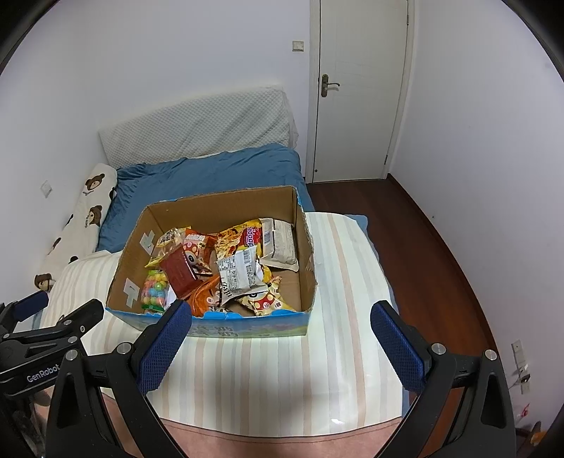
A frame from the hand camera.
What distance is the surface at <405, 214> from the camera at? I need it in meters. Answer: roughly 1.756 meters
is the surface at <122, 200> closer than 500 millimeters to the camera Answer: no
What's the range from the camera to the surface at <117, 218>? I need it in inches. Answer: roughly 41.4 inches
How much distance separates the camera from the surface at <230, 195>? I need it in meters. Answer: roughly 0.434 meters
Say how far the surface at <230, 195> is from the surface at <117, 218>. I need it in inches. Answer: roughly 42.0 inches
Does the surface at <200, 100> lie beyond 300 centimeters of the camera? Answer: no
